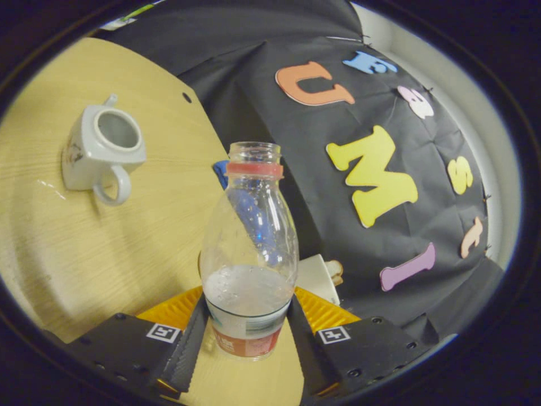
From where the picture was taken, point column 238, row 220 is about 0.093 metres away.
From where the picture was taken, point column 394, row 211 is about 0.558 metres away.
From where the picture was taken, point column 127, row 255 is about 0.143 metres away.
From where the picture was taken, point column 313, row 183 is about 0.596 metres away.
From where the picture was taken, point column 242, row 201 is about 0.095 metres away.
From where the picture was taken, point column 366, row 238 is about 0.567 metres away.
